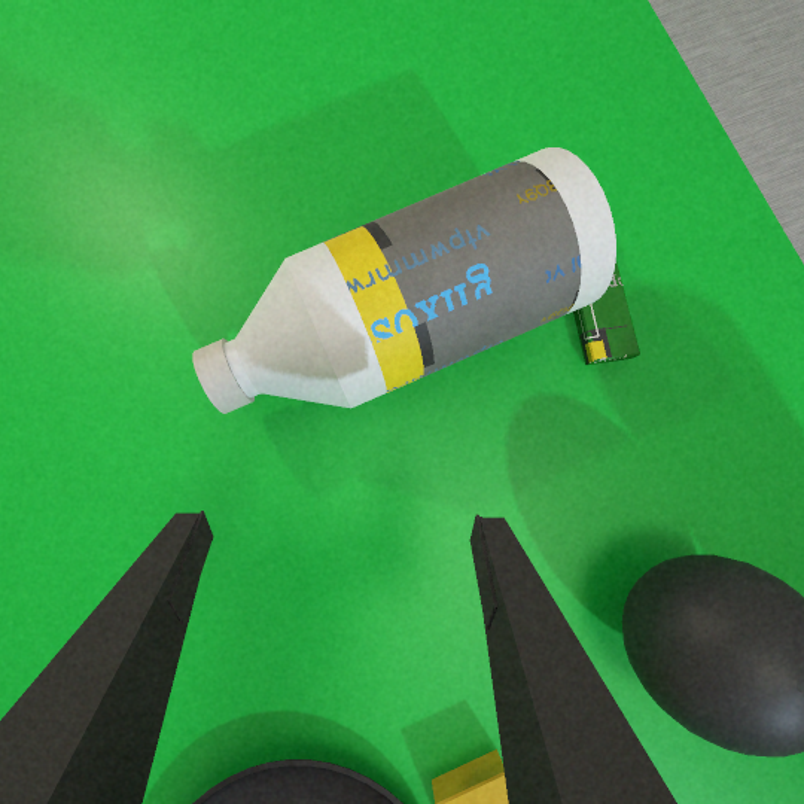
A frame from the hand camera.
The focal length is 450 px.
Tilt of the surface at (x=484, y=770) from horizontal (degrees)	90 degrees
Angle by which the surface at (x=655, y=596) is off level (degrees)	80 degrees
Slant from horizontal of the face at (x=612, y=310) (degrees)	0 degrees
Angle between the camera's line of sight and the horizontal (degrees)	80 degrees
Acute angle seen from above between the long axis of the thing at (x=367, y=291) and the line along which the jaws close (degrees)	24 degrees
